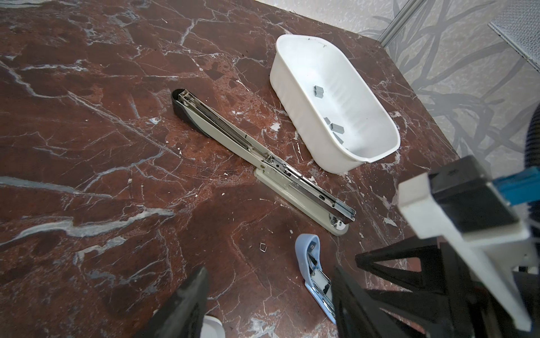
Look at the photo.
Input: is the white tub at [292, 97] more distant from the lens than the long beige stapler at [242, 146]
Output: yes
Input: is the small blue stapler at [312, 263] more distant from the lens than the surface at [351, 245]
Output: no
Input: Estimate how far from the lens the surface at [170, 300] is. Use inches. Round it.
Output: 3 inches
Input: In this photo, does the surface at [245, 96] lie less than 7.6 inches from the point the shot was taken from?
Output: no
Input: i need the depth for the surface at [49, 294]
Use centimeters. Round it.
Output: 15 centimeters
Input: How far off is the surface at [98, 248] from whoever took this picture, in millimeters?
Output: 169 millimeters
